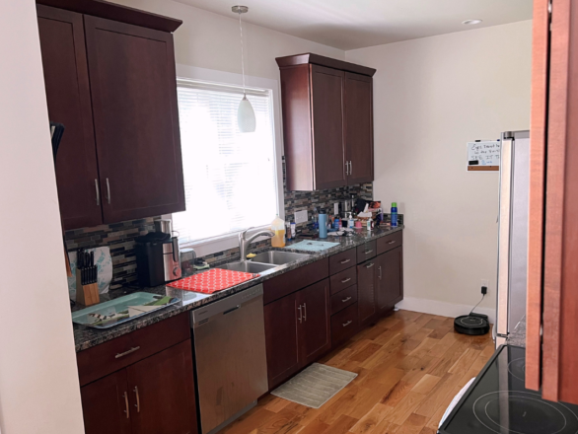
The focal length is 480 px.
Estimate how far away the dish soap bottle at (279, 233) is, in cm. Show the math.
Opposite edges: (277, 215), (279, 247)
True span ~ 25.9 cm
Span in the image = sqrt((279 - 277)**2 + (247 - 215)**2) = 32 px
Distance = focal length * true span / span in the image = 480 * 25.9 / 32 = 388.5 cm
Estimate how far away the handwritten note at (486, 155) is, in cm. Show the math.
Opposite edges: (466, 155), (500, 155)
True span ~ 29.6 cm
Span in the image = 500 - 466 = 34 px
Distance = focal length * true span / span in the image = 480 * 29.6 / 34 = 417.9 cm
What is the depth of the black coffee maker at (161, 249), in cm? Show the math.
Opposite edges: (159, 220), (159, 285)
True span ~ 37.7 cm
Span in the image = 285 - 220 = 65 px
Distance = focal length * true span / span in the image = 480 * 37.7 / 65 = 278.4 cm
